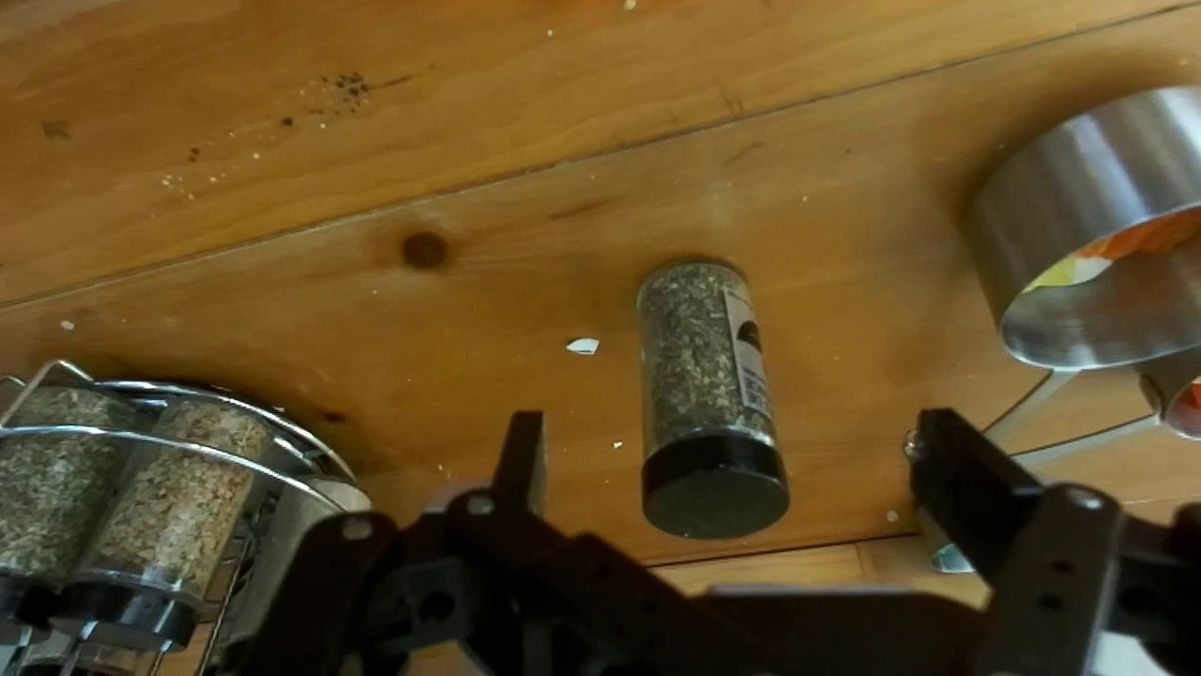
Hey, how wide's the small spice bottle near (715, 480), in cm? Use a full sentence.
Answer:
For the small spice bottle near (715, 480), the width is 3.9 cm.
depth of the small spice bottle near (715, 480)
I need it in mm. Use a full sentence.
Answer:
The distance between the lens and the small spice bottle near (715, 480) is 197 mm.
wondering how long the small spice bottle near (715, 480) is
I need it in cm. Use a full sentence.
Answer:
Measured along its longest side, the small spice bottle near (715, 480) is about 9.6 cm.
